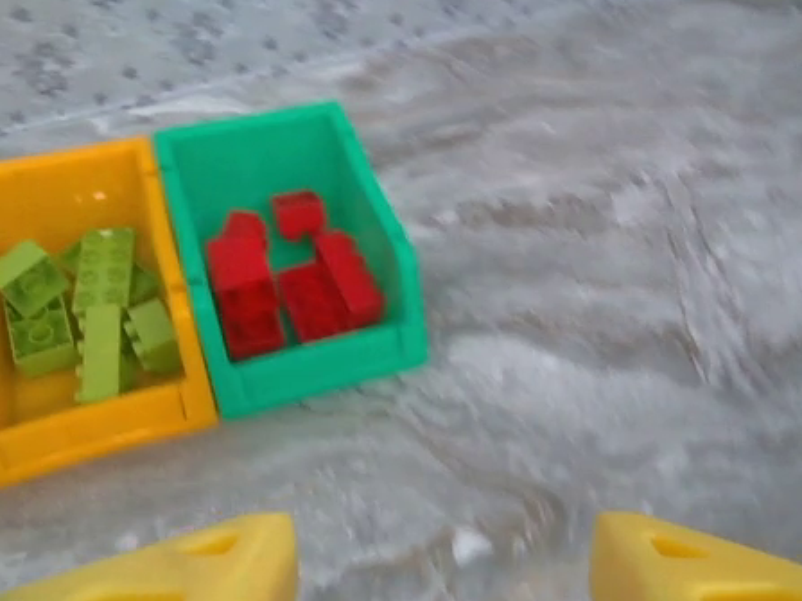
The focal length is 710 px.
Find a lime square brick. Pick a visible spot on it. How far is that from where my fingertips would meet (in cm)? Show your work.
Where the fingertips would meet: pixel (442, 551), depth ≈ 9.3 cm
Lime square brick: pixel (26, 277), depth ≈ 40.1 cm
Ahead = object depth − fingertip depth = 40.1 − 9.3 = 30.8 cm
Right of the fingertips ≈ -23.4 cm
Down from the fingertips ≈ -4.0 cm
Total distance = √(ahead² + right² + down²) = √(30.8² + (-23.4)² + (-4.0)²) = 38.9 cm
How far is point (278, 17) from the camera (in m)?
0.581
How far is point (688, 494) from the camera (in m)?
0.406
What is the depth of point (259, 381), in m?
0.381
